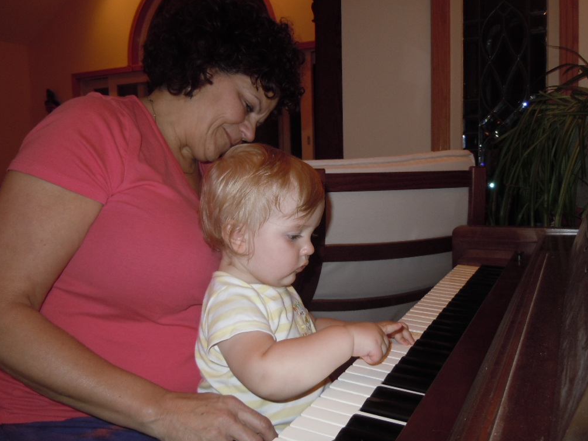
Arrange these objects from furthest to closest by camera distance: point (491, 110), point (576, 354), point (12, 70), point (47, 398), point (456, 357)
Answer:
point (12, 70), point (491, 110), point (47, 398), point (456, 357), point (576, 354)

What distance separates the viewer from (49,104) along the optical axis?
7201mm

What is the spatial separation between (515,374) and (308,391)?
0.45 meters

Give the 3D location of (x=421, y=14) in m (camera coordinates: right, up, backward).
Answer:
(0.97, 1.56, -3.78)

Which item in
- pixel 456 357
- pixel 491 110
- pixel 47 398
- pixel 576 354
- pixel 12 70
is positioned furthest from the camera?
pixel 12 70

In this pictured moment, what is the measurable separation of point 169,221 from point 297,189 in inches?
10.6

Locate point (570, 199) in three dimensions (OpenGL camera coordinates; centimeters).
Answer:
(120, 9, -216)

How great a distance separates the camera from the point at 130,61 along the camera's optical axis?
21.6ft

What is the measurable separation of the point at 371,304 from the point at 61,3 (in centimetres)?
693

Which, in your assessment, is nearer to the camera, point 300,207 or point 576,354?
point 576,354

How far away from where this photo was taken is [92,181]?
876 millimetres

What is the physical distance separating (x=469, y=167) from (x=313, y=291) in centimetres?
83

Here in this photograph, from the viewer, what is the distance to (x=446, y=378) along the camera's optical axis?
0.68 m

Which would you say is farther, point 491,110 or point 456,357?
point 491,110

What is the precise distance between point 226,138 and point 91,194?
47 cm

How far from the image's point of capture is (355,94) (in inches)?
159

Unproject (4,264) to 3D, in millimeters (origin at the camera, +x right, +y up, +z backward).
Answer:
(-460, -71, -793)

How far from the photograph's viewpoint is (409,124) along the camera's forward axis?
390 centimetres

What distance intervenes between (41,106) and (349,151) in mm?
5466

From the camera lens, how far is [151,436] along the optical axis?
808 mm

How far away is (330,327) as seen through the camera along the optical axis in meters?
0.81

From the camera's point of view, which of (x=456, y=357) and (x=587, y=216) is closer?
(x=456, y=357)

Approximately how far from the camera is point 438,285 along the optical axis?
129 cm
